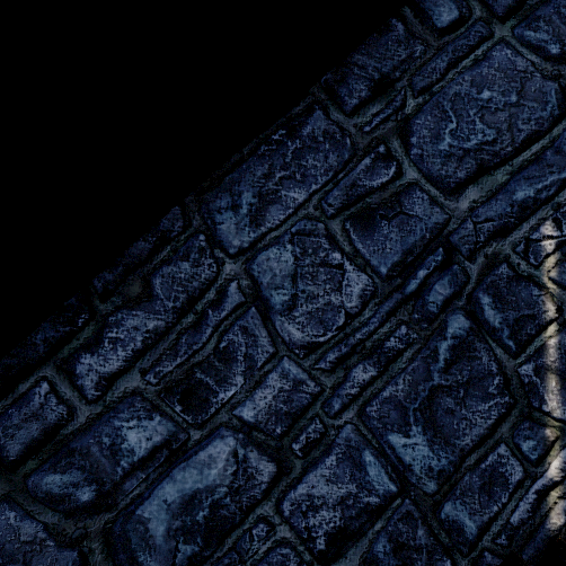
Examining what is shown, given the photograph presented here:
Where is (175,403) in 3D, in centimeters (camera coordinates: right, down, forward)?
(-73, 80, 248)

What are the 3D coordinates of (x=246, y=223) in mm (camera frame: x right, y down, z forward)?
(-264, -425, 2540)

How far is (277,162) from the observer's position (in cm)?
256

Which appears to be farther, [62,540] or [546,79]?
[546,79]

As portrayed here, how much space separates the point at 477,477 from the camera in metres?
2.61

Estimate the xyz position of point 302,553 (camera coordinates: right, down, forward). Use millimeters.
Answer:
(128, 1800, 2520)

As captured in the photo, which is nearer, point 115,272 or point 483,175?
point 115,272

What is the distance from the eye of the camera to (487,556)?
103 inches

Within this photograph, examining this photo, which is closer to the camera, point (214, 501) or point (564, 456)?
point (214, 501)

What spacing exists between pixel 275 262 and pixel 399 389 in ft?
4.11

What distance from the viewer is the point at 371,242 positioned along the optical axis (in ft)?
8.52

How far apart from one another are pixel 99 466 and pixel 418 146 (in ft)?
10.3

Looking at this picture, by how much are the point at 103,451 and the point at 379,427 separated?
187 cm

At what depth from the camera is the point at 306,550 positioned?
2.52m

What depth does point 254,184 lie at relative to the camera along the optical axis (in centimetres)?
255

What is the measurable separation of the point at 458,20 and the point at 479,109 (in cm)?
72

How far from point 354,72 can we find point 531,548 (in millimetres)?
3621

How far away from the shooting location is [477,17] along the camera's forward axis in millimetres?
2696

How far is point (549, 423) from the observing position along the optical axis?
105 inches

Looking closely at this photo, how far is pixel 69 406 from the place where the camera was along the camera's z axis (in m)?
2.43

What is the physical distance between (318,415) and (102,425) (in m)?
1.45
